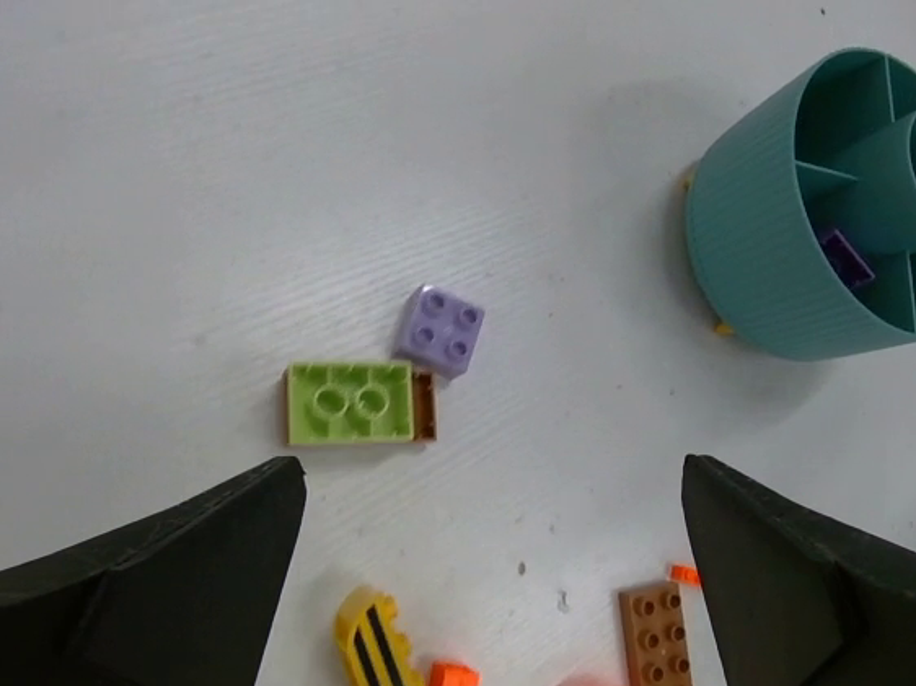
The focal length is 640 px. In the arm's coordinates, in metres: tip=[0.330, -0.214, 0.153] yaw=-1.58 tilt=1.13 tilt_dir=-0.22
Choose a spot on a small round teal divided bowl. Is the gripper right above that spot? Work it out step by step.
Small round teal divided bowl: pixel (858, 153)
Going straight down, the gripper lands at: (370, 497)
Error right in the image ≈ 0.208 m
Error up in the image ≈ 0.160 m
Image right, in the arm's axes = (cos(yaw), sin(yaw)) = (cos(-1.58), sin(-1.58)) = (-0.009, -1.000)
Image up, in the arm's axes = (-sin(yaw), cos(yaw)) = (1.000, -0.009)
Move = error right · image right + error up · image up = 0.208 · (-0.009, -1.000) + 0.160 · (1.000, -0.009) = (0.158, -0.209) m
New position = tip + move = (0.330, -0.214) + (0.158, -0.209) = (0.488, -0.423) m
Length of the move = √(0.158² + (-0.209)²) = 0.262 m
Lined up (within 0.02 m)? 0.262 ≥ 0.02, so no
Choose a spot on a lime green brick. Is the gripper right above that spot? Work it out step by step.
Lime green brick: pixel (339, 403)
Going straight down, the gripper lands at: (370, 497)
Error right in the image ≈ -0.018 m
Error up in the image ≈ 0.035 m
Image right, in the arm's axes = (cos(yaw), sin(yaw)) = (cos(-1.58), sin(-1.58)) = (-0.009, -1.000)
Image up, in the arm's axes = (-sin(yaw), cos(yaw)) = (1.000, -0.009)
Move = error right · image right + error up · image up = -0.018 · (-0.009, -1.000) + 0.035 · (1.000, -0.009) = (0.035, 0.018) m
New position = tip + move = (0.330, -0.214) + (0.035, 0.018) = (0.365, -0.196) m
Length of the move = √(0.035² + 0.018²) = 0.039 m
Lined up (within 0.02 m)? 0.039 ≥ 0.02, so no
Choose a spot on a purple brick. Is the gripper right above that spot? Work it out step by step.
Purple brick: pixel (440, 325)
Going straight down, the gripper lands at: (370, 497)
Error right in the image ≈ 0.024 m
Error up in the image ≈ 0.073 m
Image right, in the arm's axes = (cos(yaw), sin(yaw)) = (cos(-1.58), sin(-1.58)) = (-0.009, -1.000)
Image up, in the arm's axes = (-sin(yaw), cos(yaw)) = (1.000, -0.009)
Move = error right · image right + error up · image up = 0.024 · (-0.009, -1.000) + 0.073 · (1.000, -0.009) = (0.073, -0.025) m
New position = tip + move = (0.330, -0.214) + (0.073, -0.025) = (0.403, -0.239) m
Length of the move = √(0.073² + (-0.025)²) = 0.077 m
Lined up (within 0.02 m)? 0.077 ≥ 0.02, so no
